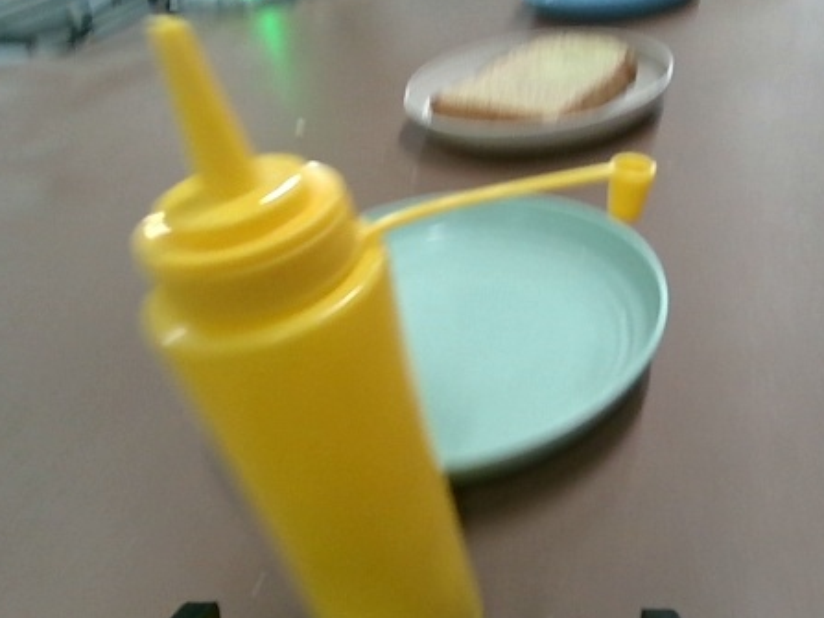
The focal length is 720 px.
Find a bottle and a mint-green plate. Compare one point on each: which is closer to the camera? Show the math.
Bottle: pixel (271, 327), depth ≈ 12.2 cm
Mint-green plate: pixel (529, 296), depth ≈ 34.7 cm
Comparison: 12.2 < 34.7
Closer: bottle
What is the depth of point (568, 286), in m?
0.34
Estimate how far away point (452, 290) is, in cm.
35.7
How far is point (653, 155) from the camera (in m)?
0.46
